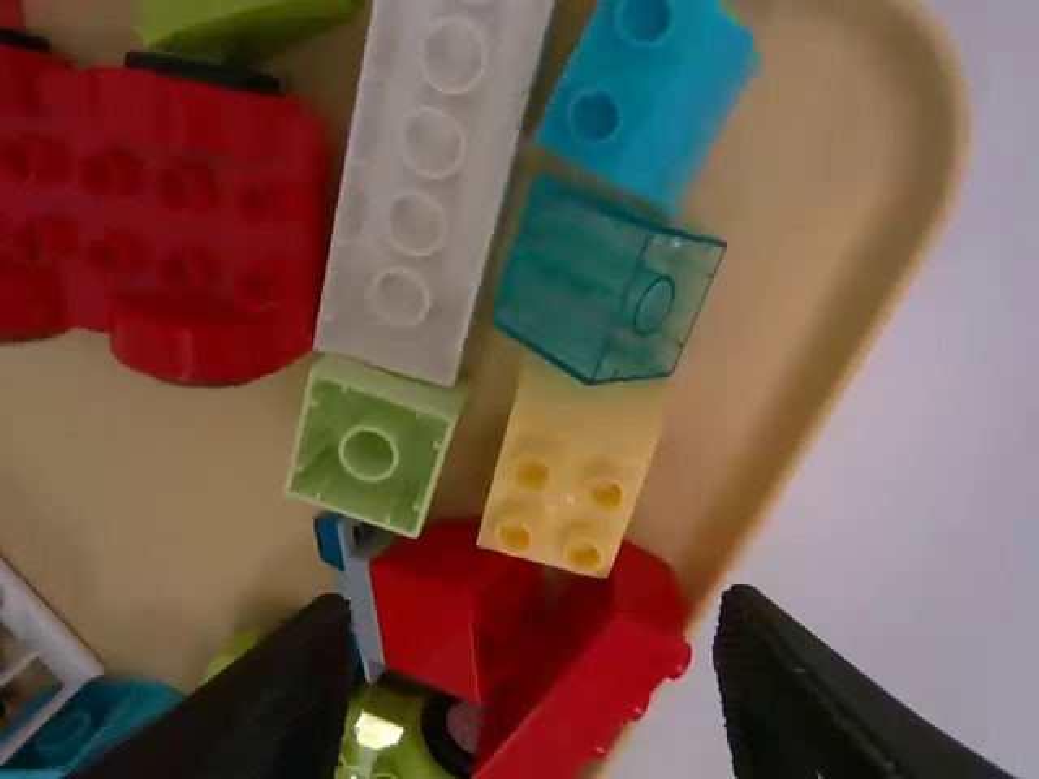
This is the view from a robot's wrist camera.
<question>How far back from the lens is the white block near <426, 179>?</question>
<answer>4.9 inches from the camera.</answer>
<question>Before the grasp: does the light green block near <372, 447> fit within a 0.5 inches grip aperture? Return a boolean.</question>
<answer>false</answer>
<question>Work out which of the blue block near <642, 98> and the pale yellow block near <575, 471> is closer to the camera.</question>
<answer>The nearer one is the blue block.</answer>
